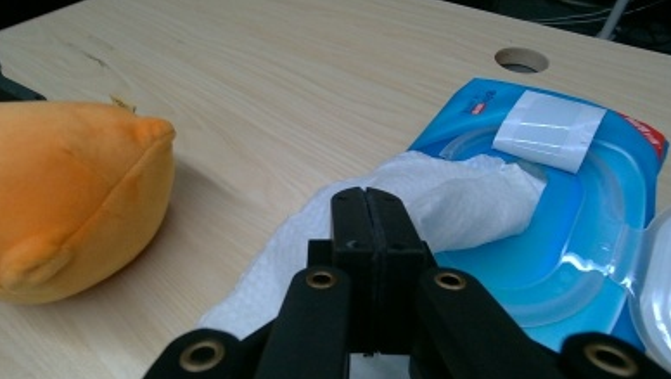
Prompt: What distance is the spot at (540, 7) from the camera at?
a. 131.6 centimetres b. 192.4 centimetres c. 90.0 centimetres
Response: b

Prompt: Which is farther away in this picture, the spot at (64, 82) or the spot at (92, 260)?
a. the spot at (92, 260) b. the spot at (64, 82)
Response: b

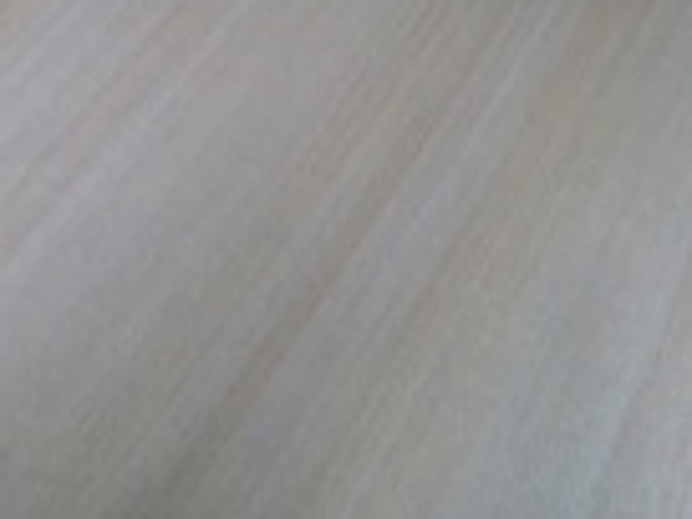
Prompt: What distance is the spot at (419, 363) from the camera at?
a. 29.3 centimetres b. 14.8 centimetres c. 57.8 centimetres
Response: b

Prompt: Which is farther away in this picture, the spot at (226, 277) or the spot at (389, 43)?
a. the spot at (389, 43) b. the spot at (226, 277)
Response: a

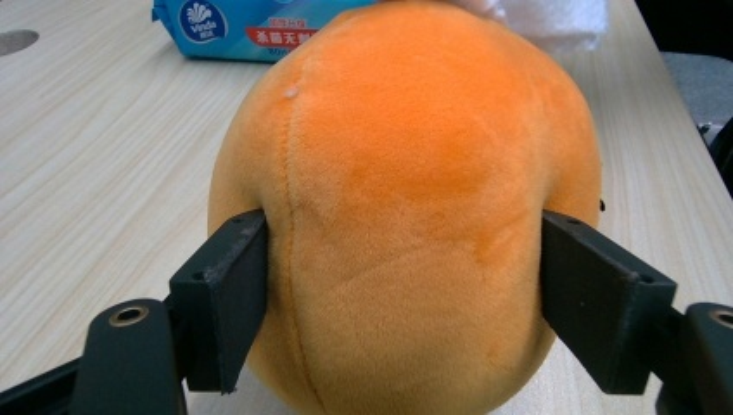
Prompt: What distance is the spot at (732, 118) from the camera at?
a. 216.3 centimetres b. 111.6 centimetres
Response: b

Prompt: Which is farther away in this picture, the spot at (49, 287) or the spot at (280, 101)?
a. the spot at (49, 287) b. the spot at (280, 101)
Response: a

